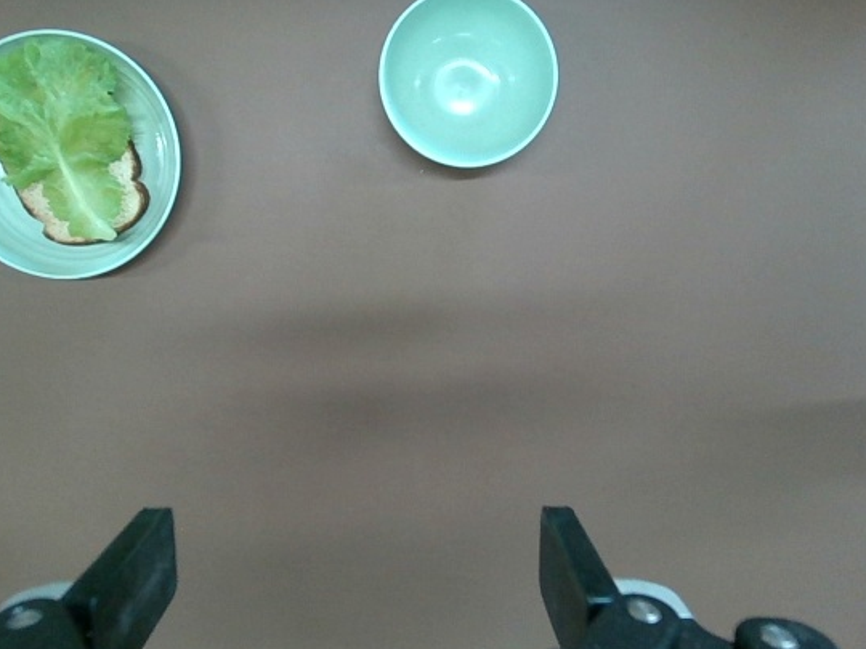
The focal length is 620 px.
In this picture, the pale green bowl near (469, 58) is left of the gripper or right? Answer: Right.
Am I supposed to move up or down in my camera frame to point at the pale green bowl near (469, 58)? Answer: Up.
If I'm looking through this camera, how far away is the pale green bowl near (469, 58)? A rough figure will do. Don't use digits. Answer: Five hundred three millimetres.
